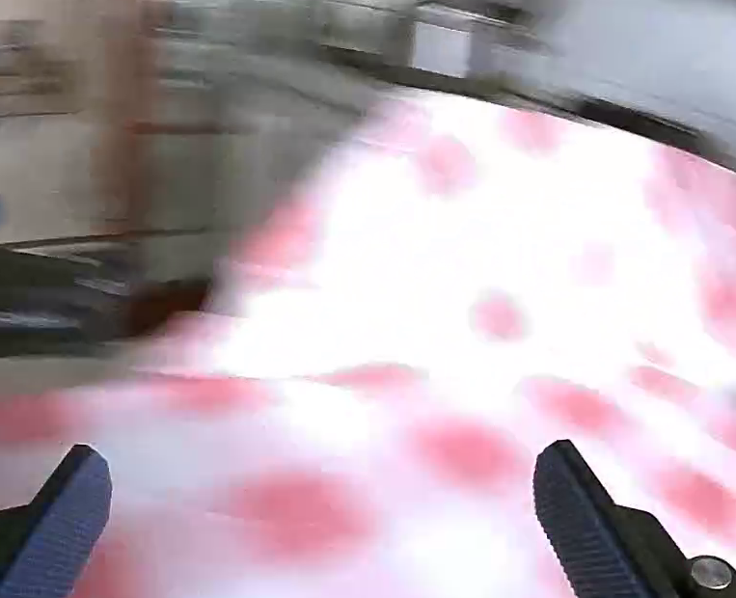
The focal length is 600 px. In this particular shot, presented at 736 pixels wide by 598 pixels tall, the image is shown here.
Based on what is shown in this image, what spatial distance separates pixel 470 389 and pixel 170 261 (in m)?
1.478

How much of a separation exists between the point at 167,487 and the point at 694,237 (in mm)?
481

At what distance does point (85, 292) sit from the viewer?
14.8cm

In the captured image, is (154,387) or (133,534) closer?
(133,534)

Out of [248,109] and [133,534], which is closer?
[133,534]

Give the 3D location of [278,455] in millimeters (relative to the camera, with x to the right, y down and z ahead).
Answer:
(-45, 80, 292)

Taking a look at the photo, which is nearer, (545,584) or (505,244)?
(545,584)

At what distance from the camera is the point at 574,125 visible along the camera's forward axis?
453mm

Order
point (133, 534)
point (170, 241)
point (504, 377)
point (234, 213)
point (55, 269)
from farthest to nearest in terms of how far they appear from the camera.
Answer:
point (170, 241) > point (234, 213) > point (504, 377) > point (133, 534) > point (55, 269)

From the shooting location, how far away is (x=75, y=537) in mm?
91

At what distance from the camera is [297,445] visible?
303 millimetres

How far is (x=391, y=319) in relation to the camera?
15.07 inches

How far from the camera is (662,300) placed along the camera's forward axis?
1.513 feet

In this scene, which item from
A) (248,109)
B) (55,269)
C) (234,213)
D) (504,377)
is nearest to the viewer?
(55,269)

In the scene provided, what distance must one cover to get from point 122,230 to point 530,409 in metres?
1.475

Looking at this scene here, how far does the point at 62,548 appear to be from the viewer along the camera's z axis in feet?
0.279

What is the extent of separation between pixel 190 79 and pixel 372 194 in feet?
4.362

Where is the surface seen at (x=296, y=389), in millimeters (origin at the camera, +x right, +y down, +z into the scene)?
(-42, 53, 347)

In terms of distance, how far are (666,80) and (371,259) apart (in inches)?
38.08

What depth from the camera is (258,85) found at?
4.202 feet

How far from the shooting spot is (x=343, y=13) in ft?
4.393

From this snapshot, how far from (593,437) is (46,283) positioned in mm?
327

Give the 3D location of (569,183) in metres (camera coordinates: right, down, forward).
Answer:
(0.155, -0.087, 0.431)
